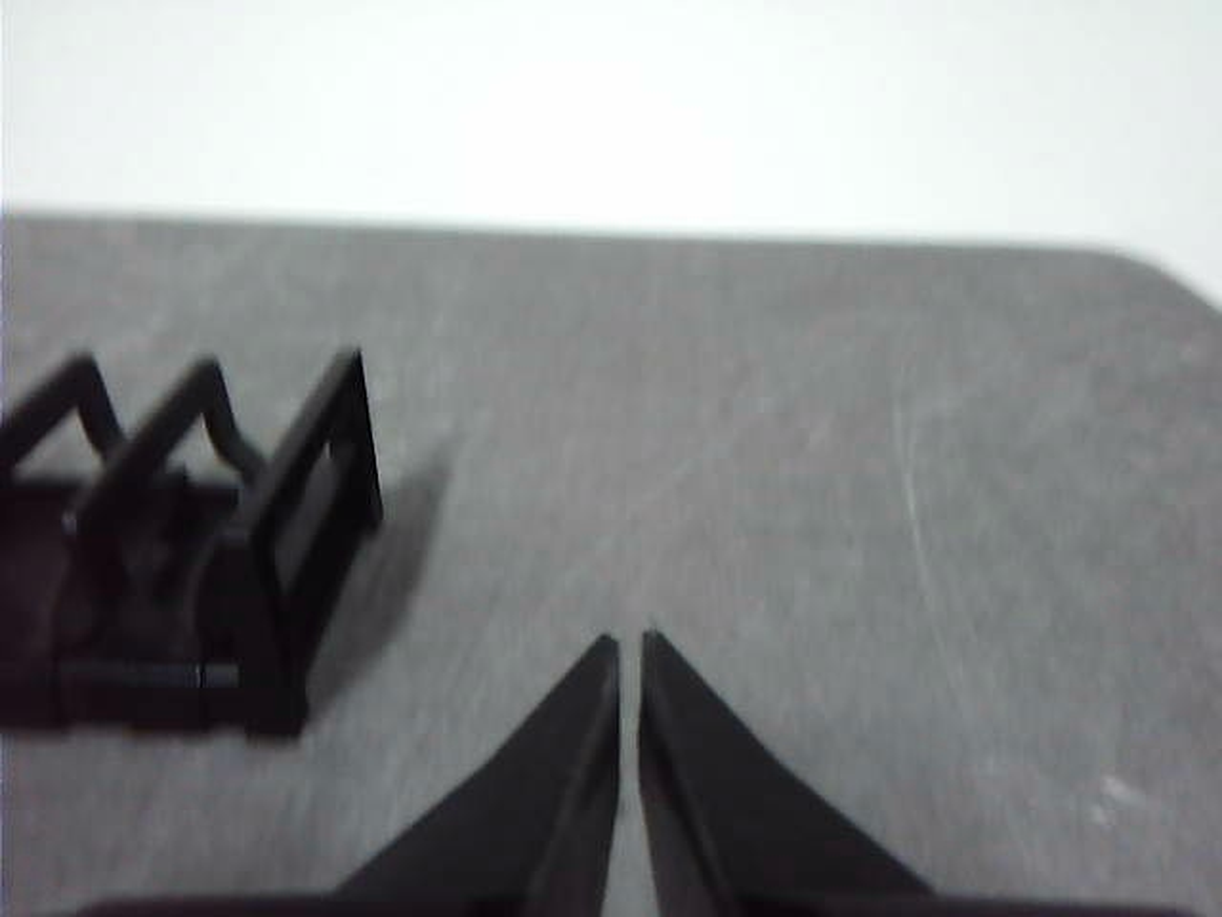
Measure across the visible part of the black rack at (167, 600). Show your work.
True size ≈ 12.6 cm
Opposite edges: (190, 367), (190, 728)
Size in the image = 728 − 367 = 361 px
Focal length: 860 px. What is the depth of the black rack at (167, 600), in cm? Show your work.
Depth = focal length × true size / size in the image = 860 × 12.6 / 361 = 30.0 cm
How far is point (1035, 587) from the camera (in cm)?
35.2
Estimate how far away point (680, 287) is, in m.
0.623
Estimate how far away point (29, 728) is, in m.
0.269
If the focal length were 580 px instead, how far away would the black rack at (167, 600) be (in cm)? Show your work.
Depth = focal length × true size / size in the image = 580 × 12.6 / 361 = 20.2 cm
